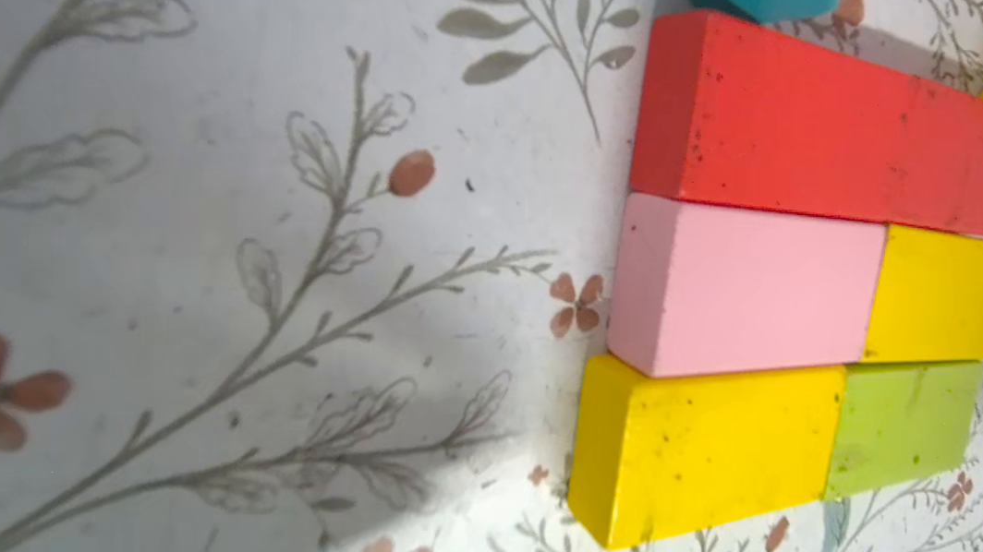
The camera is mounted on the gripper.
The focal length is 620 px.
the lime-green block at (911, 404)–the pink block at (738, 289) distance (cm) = 6.8
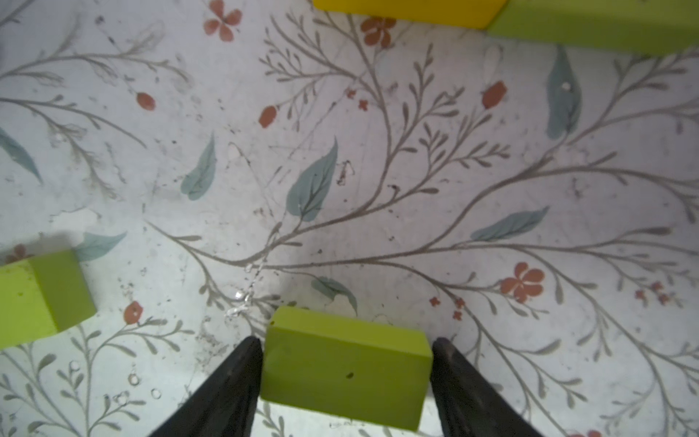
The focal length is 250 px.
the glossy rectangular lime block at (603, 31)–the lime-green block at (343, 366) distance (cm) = 12.7
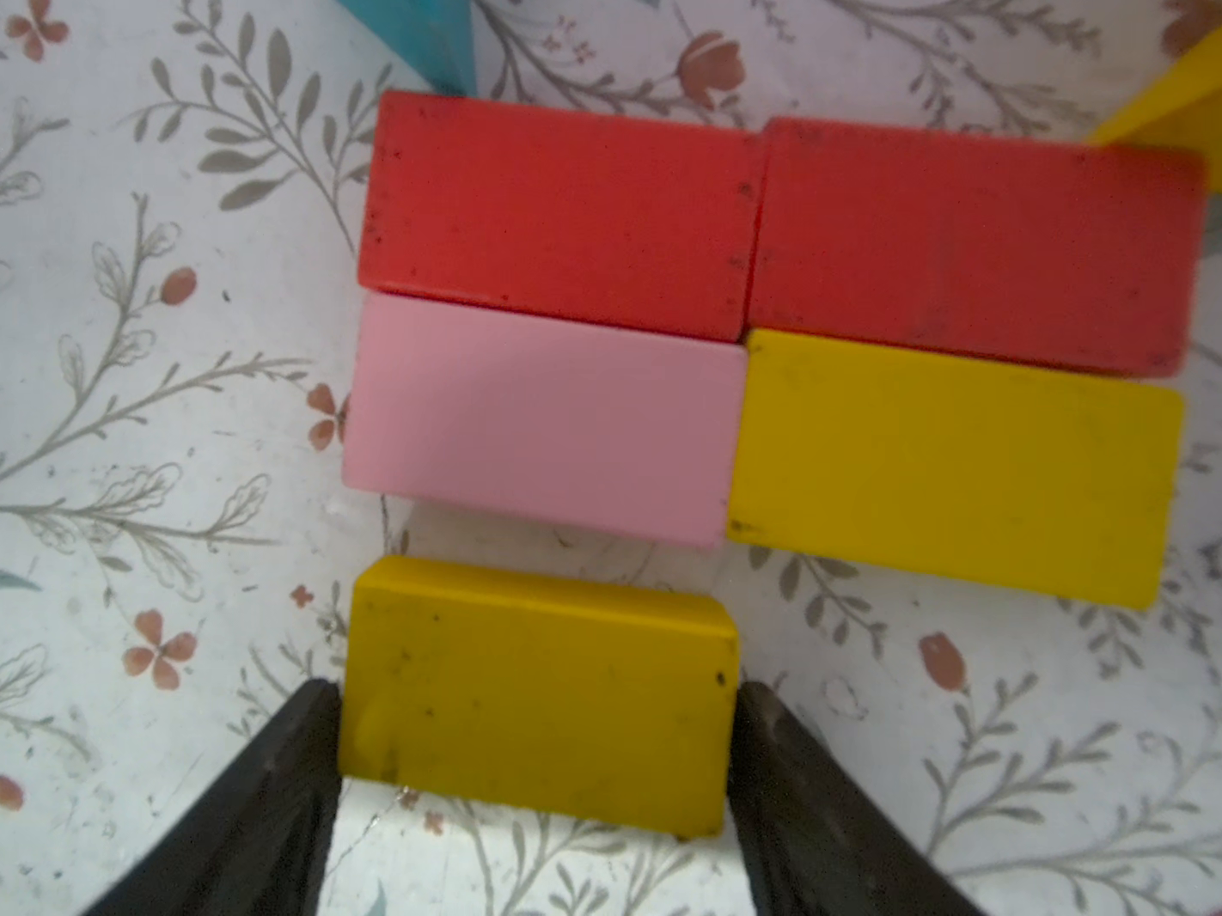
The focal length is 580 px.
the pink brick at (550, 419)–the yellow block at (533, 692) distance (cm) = 3.9
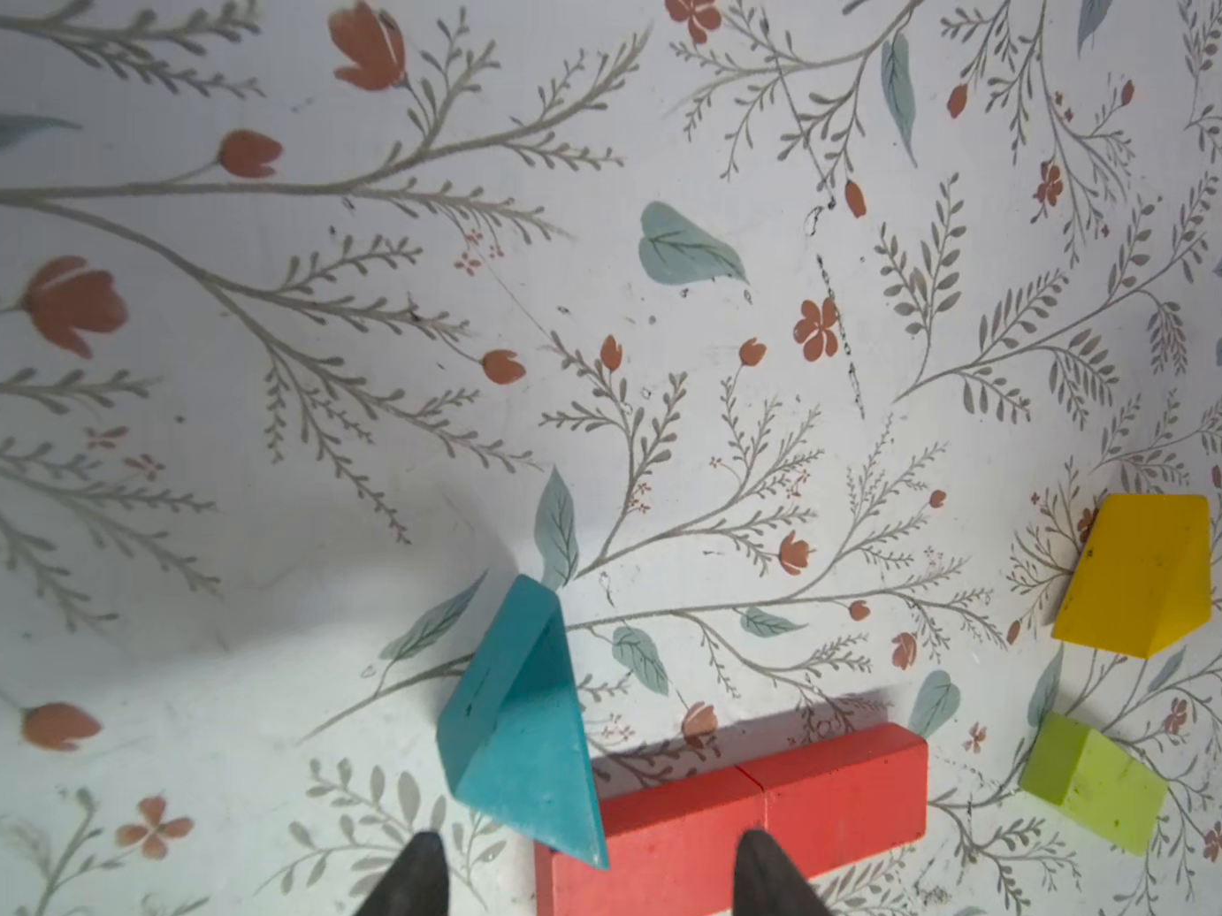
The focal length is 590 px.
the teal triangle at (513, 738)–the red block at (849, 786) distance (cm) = 10.6
